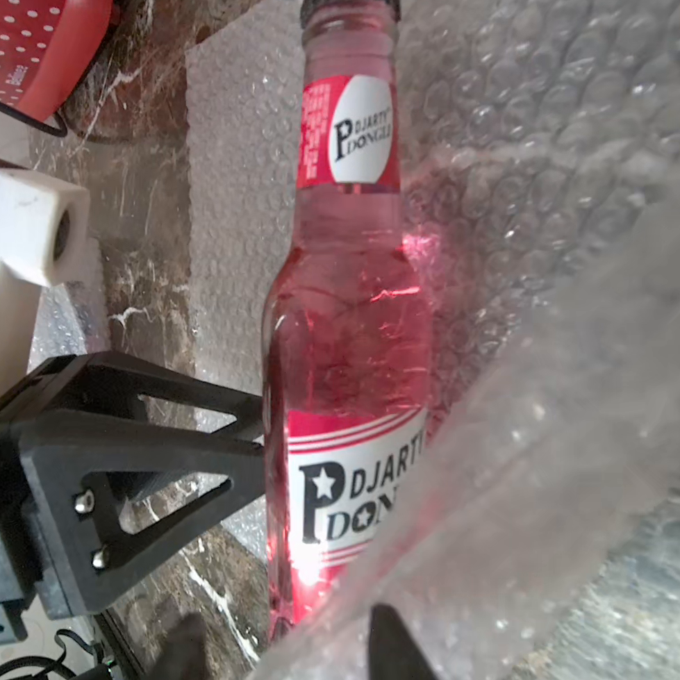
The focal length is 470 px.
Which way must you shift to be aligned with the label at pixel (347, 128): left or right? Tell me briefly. My answer: right.
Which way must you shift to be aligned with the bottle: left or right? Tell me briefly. My answer: right.
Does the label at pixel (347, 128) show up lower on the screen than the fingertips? No.
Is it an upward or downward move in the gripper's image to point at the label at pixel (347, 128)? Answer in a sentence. Camera frame says up.
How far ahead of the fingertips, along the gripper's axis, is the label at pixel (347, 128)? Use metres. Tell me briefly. Close to 0.067m.
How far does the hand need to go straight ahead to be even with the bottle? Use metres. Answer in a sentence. I'd say 0.053m.
